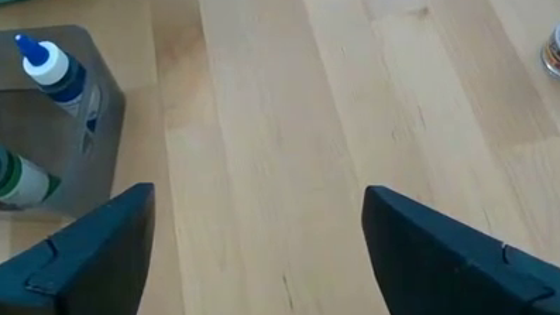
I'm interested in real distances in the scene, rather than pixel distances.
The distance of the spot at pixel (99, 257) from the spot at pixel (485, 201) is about 31.4 centimeters.
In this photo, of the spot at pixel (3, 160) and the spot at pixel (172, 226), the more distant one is the spot at pixel (172, 226).
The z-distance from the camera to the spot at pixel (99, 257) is 6.9 centimeters.
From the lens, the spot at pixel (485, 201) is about 33.5 centimeters away.
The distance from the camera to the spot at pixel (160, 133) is 37.3 centimeters.
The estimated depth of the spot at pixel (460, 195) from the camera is 33.8 centimeters.
